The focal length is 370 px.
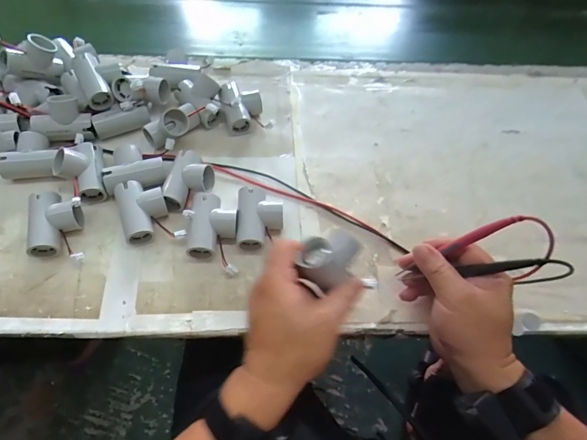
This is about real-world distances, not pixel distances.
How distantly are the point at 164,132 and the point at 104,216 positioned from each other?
0.435 feet

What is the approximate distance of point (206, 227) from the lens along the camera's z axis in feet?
1.366

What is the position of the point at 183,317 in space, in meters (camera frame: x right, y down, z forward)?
(-0.120, 0.106, 0.391)

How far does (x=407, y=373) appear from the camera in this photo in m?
1.073

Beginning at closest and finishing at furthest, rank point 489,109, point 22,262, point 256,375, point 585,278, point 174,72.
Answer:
point 256,375 → point 22,262 → point 585,278 → point 174,72 → point 489,109

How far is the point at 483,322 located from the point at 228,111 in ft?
1.297

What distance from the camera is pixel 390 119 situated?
57.0cm

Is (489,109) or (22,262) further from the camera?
(489,109)

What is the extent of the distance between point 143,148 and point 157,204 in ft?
0.392

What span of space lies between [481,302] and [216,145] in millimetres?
372

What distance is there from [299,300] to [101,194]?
292 mm

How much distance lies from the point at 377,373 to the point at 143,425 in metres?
0.673

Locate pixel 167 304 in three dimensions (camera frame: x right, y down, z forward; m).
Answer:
(-0.140, 0.093, 0.398)

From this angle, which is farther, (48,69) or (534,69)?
(534,69)

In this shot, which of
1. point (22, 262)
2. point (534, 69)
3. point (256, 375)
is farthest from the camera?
point (534, 69)

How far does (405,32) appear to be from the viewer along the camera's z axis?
5.681ft

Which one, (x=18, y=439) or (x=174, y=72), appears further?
(x=18, y=439)

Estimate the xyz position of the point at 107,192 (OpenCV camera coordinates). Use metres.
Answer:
(-0.229, -0.033, 0.435)

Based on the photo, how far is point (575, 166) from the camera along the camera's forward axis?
544 millimetres

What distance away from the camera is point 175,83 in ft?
1.726

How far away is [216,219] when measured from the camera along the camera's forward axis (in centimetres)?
42.4

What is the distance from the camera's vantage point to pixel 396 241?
0.462m

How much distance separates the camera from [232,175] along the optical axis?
490 millimetres
